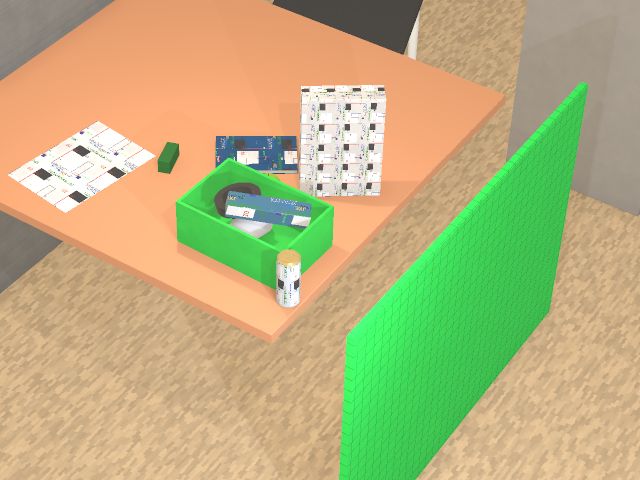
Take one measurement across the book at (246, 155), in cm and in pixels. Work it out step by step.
True span: about 19.8 cm
Endpoints: (216, 155), (296, 155)
Apparent span = 296 - 216 = 80 px
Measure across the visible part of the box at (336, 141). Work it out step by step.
True span: about 19.5 cm
Endpoints: (300, 141), (383, 141)
Apparent span = 383 - 300 = 83 px
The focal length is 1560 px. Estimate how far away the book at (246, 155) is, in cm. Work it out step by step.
Depth = focal length * true span / apparent span = 1560 * 19.8 / 80 = 386.1 cm
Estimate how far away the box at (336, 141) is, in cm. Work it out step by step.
Depth = focal length * true span / apparent span = 1560 * 19.5 / 83 = 366.5 cm
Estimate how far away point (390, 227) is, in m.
4.710
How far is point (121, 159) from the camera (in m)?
3.835
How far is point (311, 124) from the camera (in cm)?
360.2
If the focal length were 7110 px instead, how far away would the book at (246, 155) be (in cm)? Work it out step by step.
Depth = focal length * true span / apparent span = 7110 * 19.8 / 80 = 1759.7 cm
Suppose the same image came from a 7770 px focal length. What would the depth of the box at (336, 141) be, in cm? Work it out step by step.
Depth = focal length * true span / apparent span = 7770 * 19.5 / 83 = 1825.5 cm
